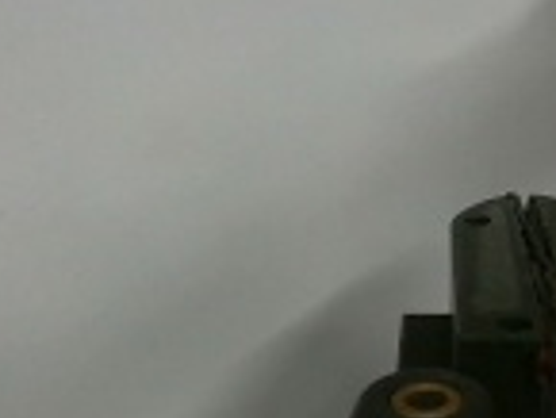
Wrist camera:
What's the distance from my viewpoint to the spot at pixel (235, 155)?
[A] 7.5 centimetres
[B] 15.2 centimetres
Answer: [B]
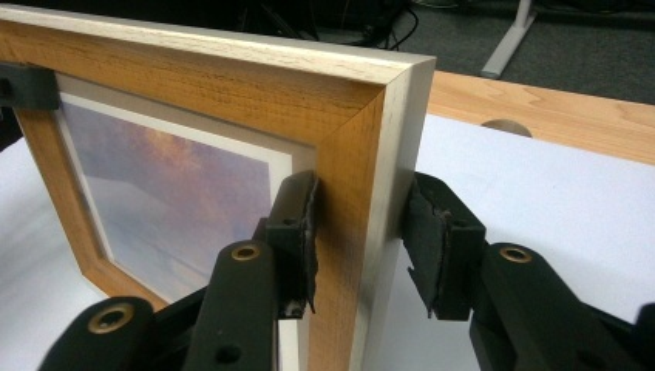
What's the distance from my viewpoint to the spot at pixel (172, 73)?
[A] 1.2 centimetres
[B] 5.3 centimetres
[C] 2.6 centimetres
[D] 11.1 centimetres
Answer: [D]
